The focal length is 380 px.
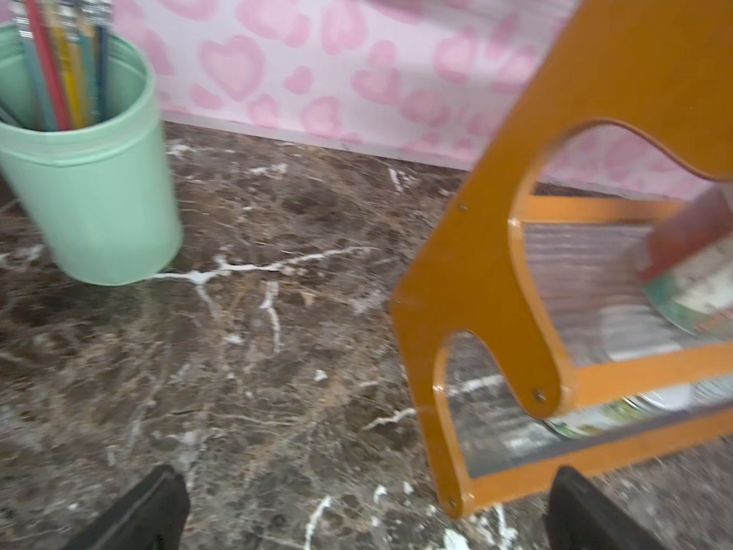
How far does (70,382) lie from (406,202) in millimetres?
374

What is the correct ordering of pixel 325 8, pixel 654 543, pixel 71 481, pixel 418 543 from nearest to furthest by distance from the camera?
pixel 654 543, pixel 71 481, pixel 418 543, pixel 325 8

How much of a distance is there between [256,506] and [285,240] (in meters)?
0.230

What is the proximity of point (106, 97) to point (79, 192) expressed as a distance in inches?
2.69

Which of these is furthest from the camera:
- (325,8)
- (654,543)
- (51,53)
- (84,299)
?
(325,8)

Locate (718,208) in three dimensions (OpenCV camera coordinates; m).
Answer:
(0.217, -0.039, 0.234)

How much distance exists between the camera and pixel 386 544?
0.947 ft

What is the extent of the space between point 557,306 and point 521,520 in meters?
0.196

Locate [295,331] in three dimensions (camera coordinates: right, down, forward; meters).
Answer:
(-0.067, 0.050, 0.353)

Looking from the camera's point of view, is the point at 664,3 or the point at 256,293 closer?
the point at 664,3

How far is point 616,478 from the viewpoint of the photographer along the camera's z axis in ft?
1.222

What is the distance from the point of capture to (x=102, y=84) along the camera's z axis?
246 millimetres

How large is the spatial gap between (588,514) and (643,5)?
6.85 inches

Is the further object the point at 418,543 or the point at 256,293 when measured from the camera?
the point at 256,293

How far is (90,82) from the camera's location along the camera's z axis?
0.782ft

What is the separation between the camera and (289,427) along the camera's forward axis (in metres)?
0.310

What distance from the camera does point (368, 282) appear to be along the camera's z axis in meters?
0.404

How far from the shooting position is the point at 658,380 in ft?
0.769

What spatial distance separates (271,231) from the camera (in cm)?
40.2

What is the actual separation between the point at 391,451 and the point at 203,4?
17.52 inches

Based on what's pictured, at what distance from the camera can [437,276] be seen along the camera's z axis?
29.9cm

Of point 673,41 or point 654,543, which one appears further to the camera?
point 673,41

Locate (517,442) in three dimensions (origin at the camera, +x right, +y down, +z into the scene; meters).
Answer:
(0.142, 0.148, 0.357)
